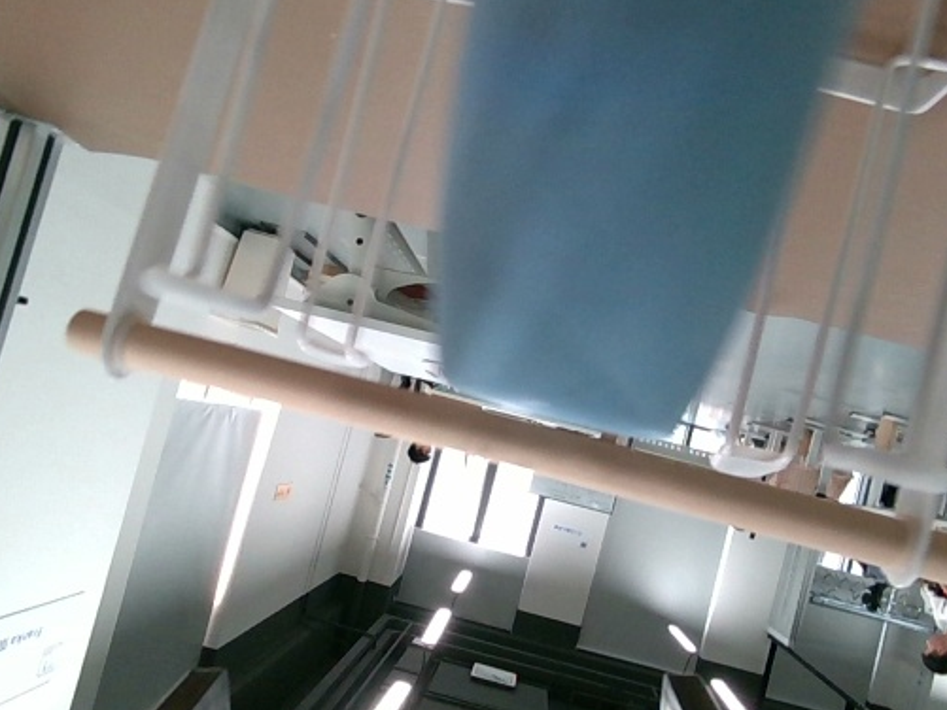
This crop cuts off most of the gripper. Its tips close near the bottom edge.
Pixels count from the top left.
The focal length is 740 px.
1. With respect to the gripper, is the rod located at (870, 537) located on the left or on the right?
right
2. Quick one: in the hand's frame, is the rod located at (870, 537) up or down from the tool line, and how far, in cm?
up 3cm
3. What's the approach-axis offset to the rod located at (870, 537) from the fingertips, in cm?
about 3cm
